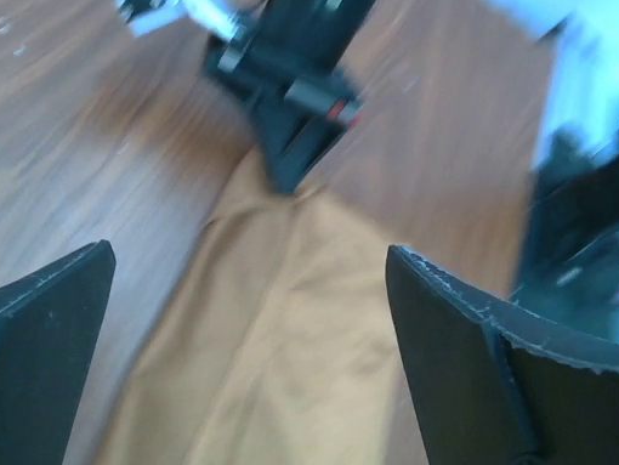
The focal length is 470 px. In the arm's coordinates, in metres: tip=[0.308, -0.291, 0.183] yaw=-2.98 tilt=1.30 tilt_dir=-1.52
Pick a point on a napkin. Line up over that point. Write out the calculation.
Napkin: at (278, 344)
Spot straight below the gripper: (155, 327)
Error right in the picture ≈ 0.083 m
Error up in the picture ≈ -0.007 m
Picture right, in the arm's axes = (cos(yaw), sin(yaw)) = (cos(-2.98), sin(-2.98)) = (-0.987, -0.161)
Picture up, in the arm's axes = (-sin(yaw), cos(yaw)) = (0.161, -0.987)
Move = error right × picture right + error up × picture up = 0.083 × (-0.987, -0.161) + (-0.007) × (0.161, -0.987) = (-0.083, -0.006) m
New position = tip + move = (0.308, -0.291) + (-0.083, -0.006) = (0.225, -0.297) m
Distance to move = √((-0.083)² + (-0.006)²) = 0.083 m
Lined up to begin with (within 0.02 m)? 0.083 ≥ 0.02, so no
